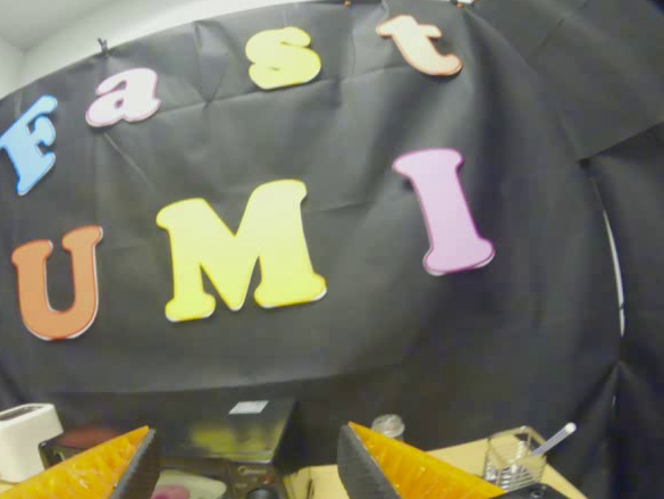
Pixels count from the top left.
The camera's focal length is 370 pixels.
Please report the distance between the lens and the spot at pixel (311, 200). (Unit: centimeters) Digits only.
80.7
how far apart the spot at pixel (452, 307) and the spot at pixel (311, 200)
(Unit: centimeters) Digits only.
40.1
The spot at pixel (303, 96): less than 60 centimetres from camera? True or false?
False.
